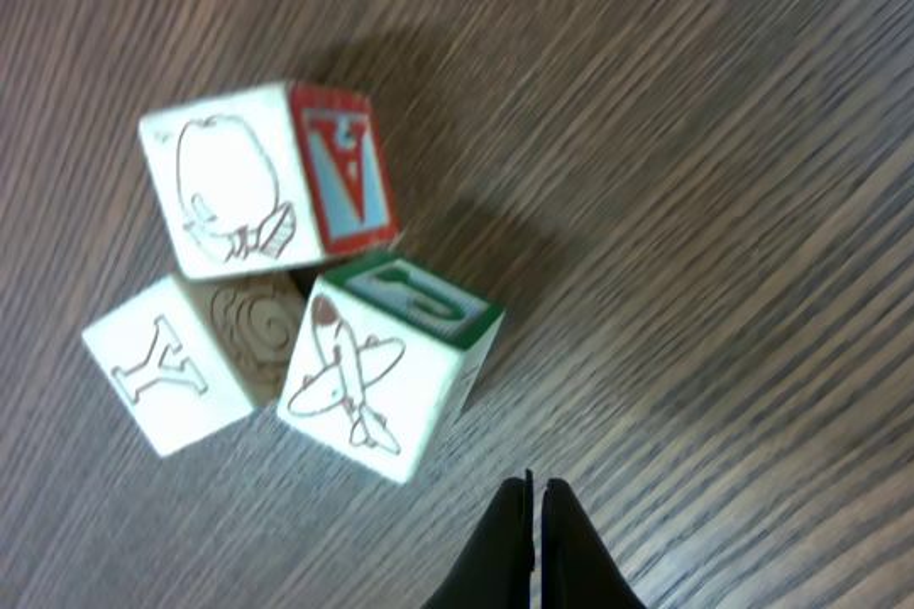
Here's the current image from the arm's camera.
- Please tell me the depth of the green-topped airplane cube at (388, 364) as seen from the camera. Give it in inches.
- 3.8 in or so.
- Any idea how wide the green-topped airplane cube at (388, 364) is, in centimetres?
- Best guess: 3.0 cm.
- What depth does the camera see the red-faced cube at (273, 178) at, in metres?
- Depth: 0.091 m.
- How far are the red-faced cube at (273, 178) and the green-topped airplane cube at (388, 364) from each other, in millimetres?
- They're about 37 mm apart.
